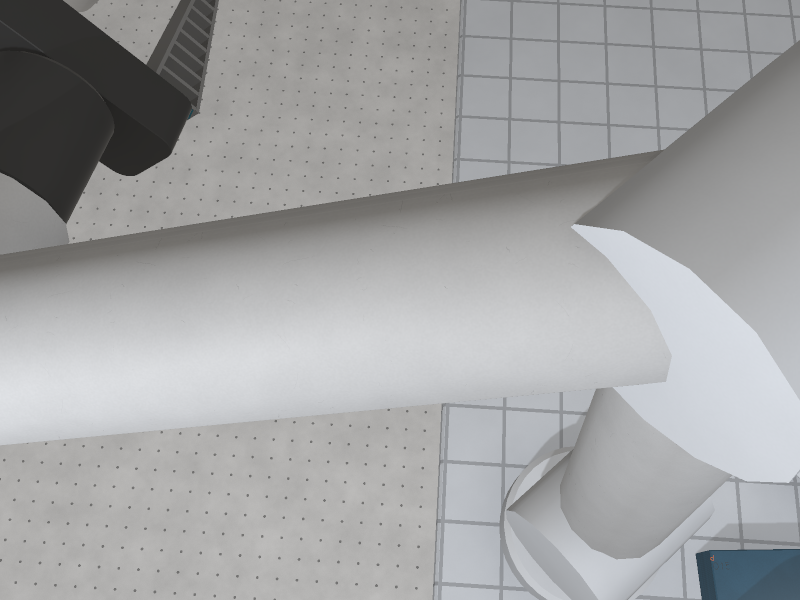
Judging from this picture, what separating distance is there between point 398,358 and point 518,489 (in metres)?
0.38

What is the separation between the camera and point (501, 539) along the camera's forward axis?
0.59 metres

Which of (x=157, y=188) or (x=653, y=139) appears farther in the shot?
(x=157, y=188)

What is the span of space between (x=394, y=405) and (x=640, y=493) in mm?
155

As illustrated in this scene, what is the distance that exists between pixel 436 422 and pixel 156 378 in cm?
104.0

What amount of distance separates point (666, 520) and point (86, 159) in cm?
29.7

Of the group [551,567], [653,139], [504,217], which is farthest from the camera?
[653,139]

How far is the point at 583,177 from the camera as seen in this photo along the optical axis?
22.1cm

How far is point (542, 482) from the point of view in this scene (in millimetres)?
506

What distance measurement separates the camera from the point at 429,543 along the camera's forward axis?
1.20 meters

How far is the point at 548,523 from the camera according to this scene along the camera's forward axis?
474 mm

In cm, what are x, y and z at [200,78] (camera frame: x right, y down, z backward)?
(-9.6, -10.7, -40.4)

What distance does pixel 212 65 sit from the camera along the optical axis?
149.2 centimetres

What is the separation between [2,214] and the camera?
30.1 centimetres

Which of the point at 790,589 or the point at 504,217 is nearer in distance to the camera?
the point at 504,217

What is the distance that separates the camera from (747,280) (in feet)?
0.59

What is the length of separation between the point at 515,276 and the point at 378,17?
1.42 meters

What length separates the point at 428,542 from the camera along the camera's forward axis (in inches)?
47.11

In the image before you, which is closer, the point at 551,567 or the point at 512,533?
the point at 551,567

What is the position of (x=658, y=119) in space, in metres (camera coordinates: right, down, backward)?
(0.224, -0.157, -0.726)

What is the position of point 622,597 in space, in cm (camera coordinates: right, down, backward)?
(12.6, 16.9, -47.4)

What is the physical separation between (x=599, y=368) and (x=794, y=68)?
9.3 centimetres

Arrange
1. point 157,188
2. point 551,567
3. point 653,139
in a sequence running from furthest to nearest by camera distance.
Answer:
point 157,188 → point 653,139 → point 551,567
